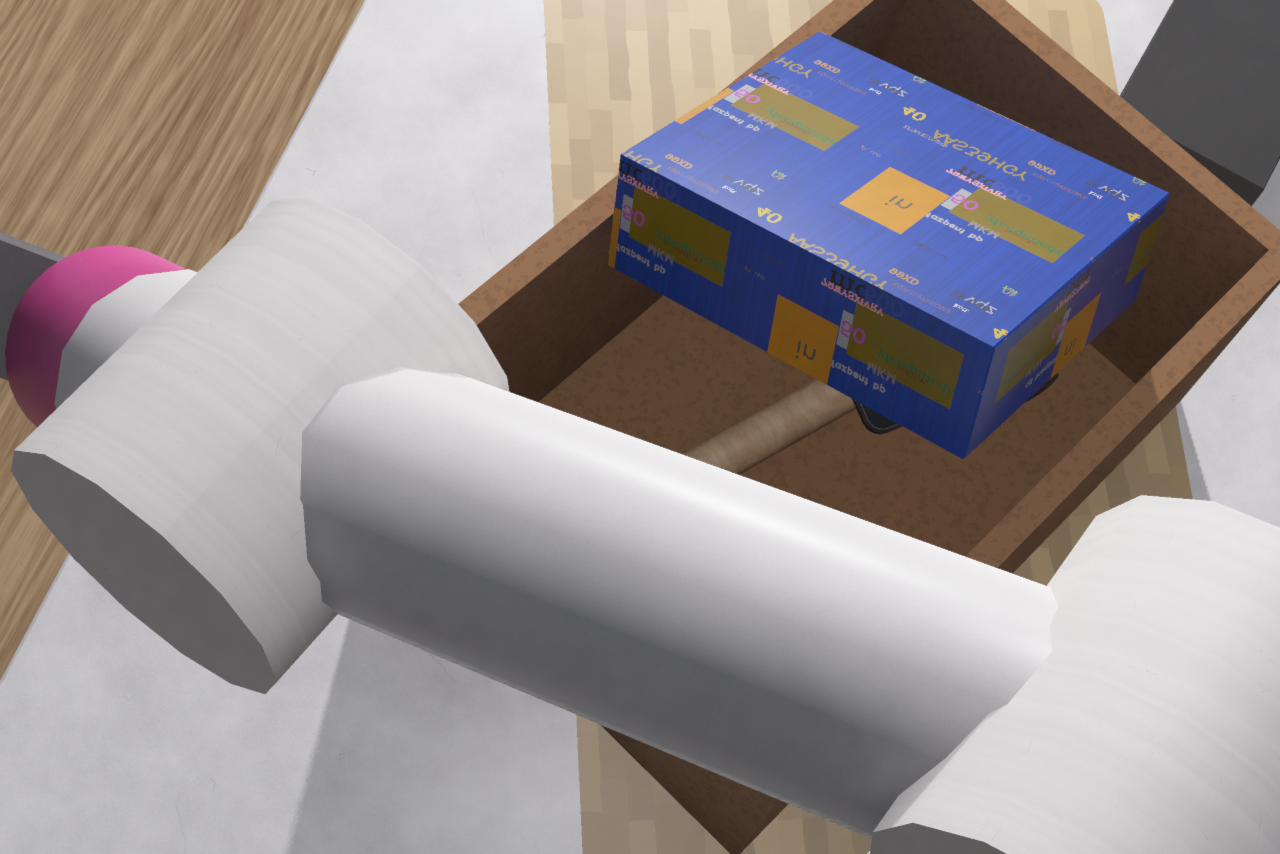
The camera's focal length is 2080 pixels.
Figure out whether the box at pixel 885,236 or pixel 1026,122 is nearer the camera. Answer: The box at pixel 885,236
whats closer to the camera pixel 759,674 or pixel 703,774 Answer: Pixel 759,674
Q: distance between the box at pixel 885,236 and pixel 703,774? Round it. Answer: 27 cm
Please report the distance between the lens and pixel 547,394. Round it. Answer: 113 cm
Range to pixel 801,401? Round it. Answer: 112 cm
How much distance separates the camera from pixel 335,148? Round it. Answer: 119 cm
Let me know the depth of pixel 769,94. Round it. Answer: 100 cm
